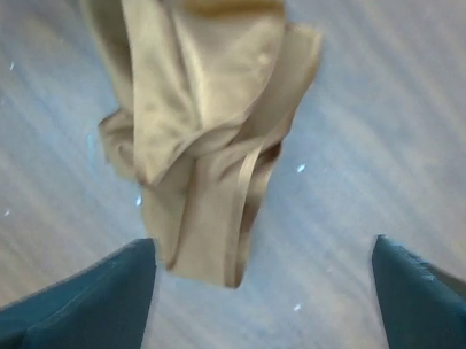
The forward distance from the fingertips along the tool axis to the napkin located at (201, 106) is 16 cm.
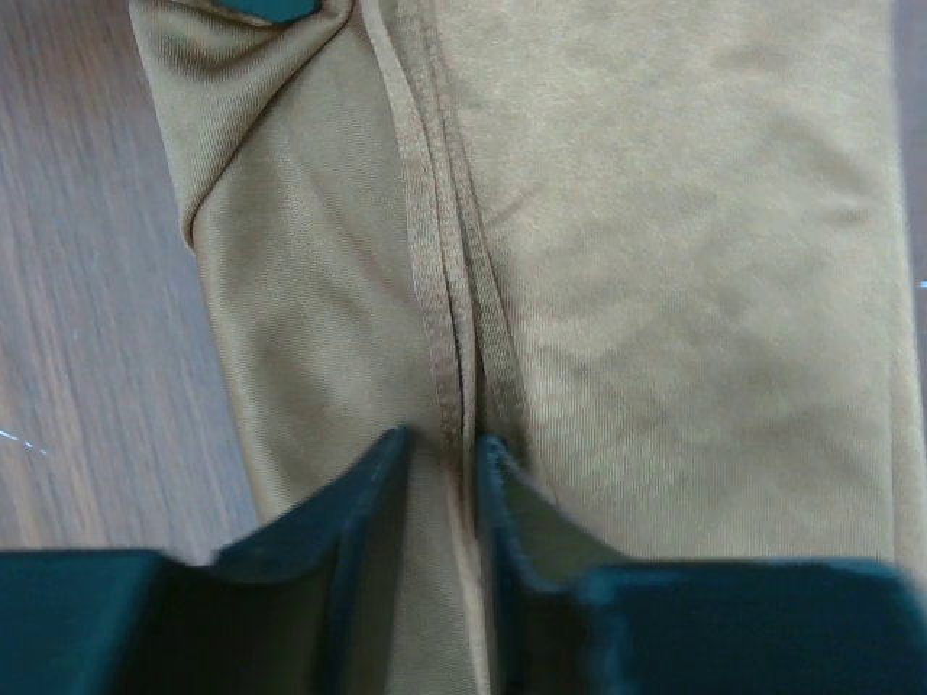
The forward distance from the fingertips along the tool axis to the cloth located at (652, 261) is 3 cm.
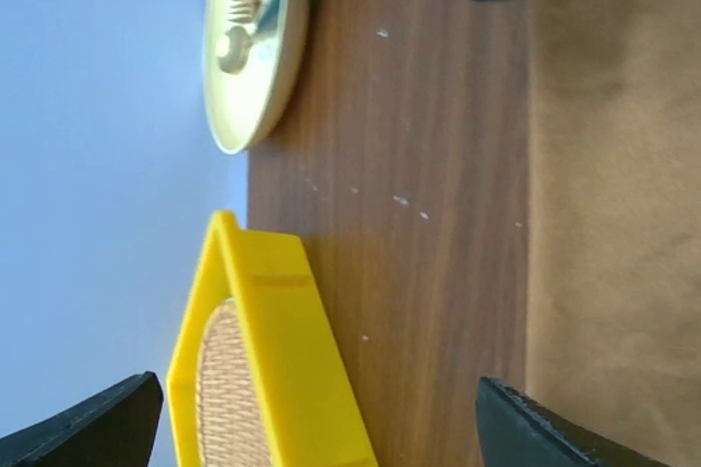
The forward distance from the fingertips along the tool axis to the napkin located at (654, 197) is 5 cm.
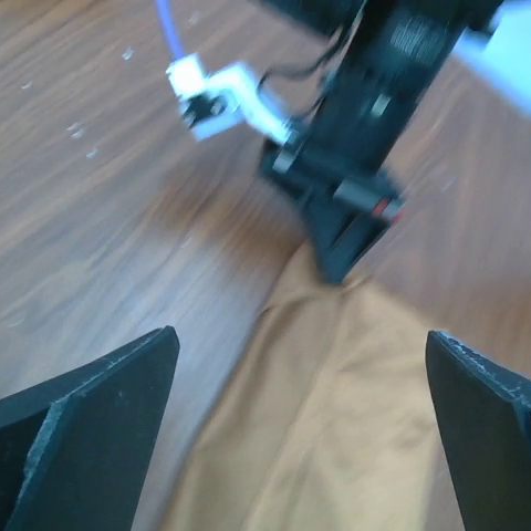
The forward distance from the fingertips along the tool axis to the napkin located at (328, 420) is 5 cm.
